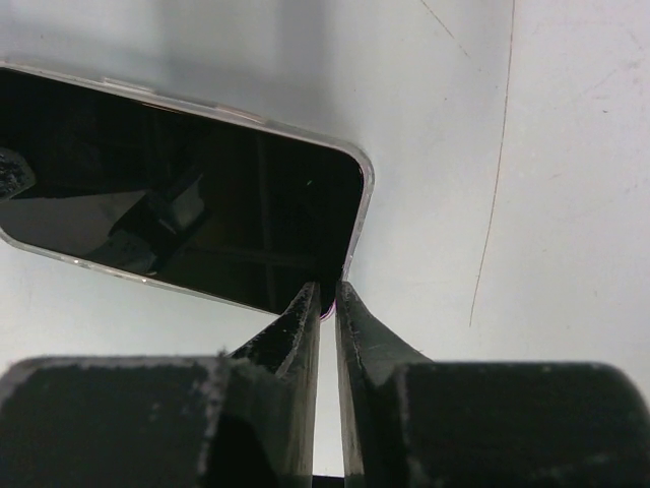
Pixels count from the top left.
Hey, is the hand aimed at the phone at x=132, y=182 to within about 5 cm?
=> no
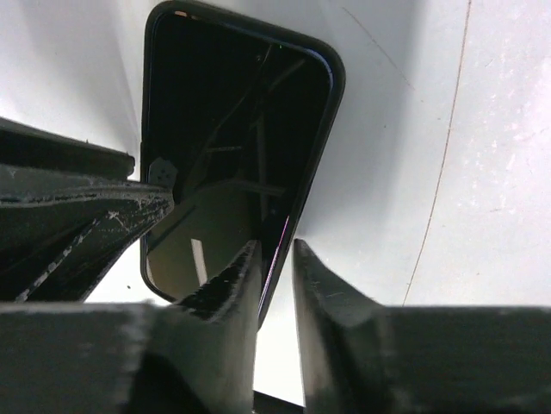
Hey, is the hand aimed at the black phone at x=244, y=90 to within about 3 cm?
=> no
